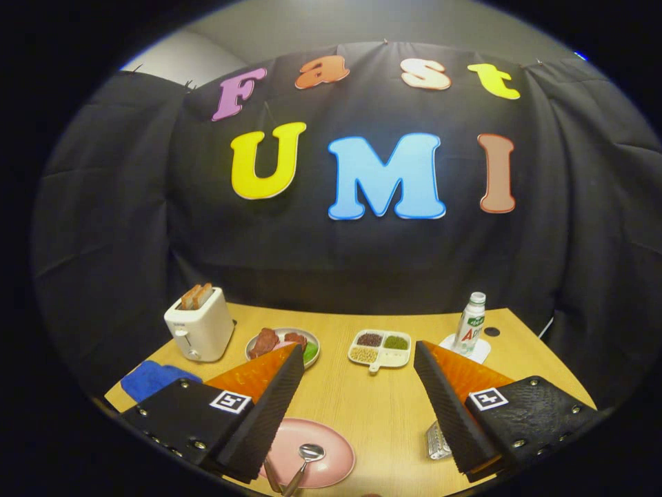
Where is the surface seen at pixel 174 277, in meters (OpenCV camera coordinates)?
(-0.801, 0.150, 0.934)

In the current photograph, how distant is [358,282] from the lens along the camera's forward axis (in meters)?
0.734

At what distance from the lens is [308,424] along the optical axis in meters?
0.296

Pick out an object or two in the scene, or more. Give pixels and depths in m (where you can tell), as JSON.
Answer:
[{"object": "white coaster", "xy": [481, 352], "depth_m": 0.430}, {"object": "small white bottle", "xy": [470, 324], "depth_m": 0.426}, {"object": "grey dish", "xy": [311, 343], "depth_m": 0.556}, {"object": "pale tray", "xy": [380, 348], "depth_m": 0.524}, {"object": "white toaster", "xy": [198, 330], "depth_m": 0.443}, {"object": "blue cloth", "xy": [152, 378]}]

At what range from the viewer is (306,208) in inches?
28.20

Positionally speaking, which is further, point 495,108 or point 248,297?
point 248,297

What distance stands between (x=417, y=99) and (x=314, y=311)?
0.932m

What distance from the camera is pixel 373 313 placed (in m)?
0.749

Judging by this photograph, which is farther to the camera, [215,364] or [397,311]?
[397,311]

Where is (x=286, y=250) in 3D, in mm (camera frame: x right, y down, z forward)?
(-153, 9, 765)

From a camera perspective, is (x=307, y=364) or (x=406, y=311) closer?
(x=307, y=364)

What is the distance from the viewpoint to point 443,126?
55.5cm

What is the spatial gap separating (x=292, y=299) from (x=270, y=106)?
0.835 metres

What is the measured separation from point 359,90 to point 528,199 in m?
0.719

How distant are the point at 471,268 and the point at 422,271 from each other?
174mm

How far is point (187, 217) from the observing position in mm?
840

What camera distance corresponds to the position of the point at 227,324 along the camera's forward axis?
0.599 metres

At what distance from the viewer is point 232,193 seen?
766 millimetres
